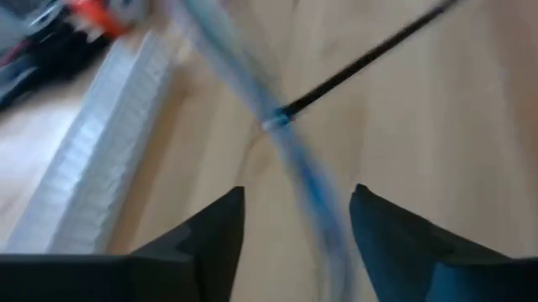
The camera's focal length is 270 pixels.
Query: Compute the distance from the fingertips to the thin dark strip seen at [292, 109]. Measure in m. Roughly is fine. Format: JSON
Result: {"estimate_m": 0.14}
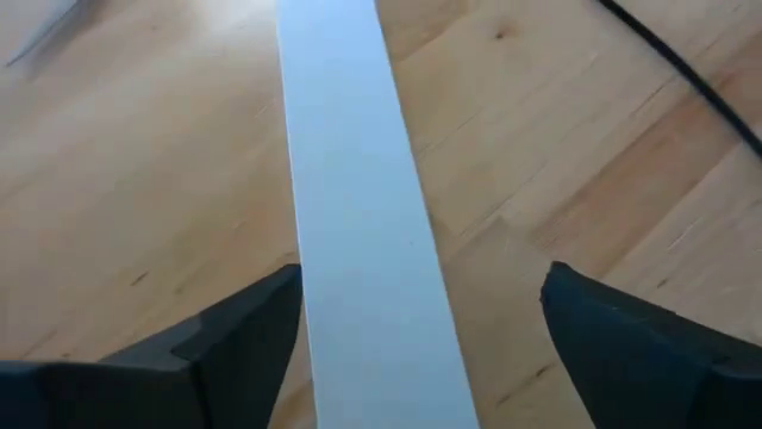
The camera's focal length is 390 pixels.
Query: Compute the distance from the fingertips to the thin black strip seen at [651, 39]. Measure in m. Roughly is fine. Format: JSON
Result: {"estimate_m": 0.18}
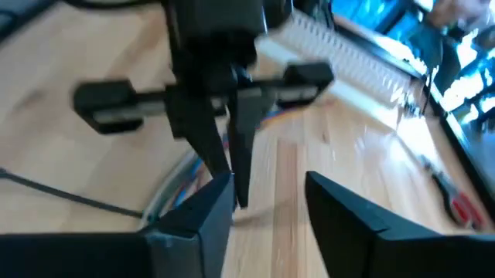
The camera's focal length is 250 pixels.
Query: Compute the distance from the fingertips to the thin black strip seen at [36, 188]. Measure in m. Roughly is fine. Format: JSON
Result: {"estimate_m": 0.20}
